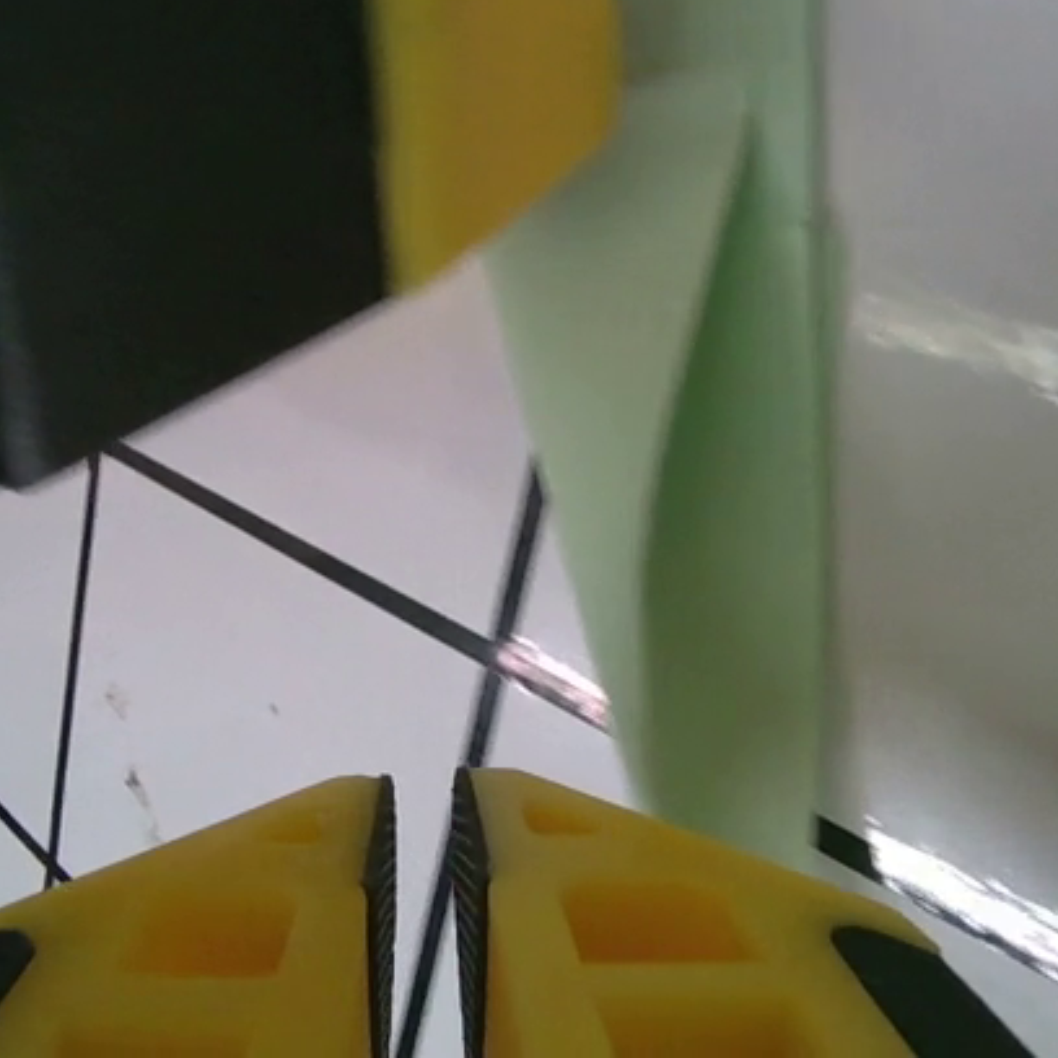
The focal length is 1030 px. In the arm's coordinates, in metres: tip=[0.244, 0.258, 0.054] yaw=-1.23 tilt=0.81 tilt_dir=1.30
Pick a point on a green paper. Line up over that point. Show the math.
Green paper: at (659, 291)
Where the gripper would land: (658, 712)
Offset right in the image ≈ 0.002 m
Offset up in the image ≈ 0.051 m
Image right, in the arm's axes = (cos(yaw), sin(yaw)) = (cos(-1.23), sin(-1.23)) = (0.334, -0.942)
Image up, in the arm's axes = (-sin(yaw), cos(yaw)) = (0.942, 0.334)
Move = offset right · image right + offset up · image up = 0.002 · (0.334, -0.942) + 0.051 · (0.942, 0.334) = (0.049, 0.015) m
New position = tip + move = (0.244, 0.258) + (0.049, 0.015) = (0.293, 0.273) m
Distance to move = √(0.049² + 0.015²) = 0.051 m
Lined up to begin with (within 0.02 m)? 0.051 ≥ 0.02, so no
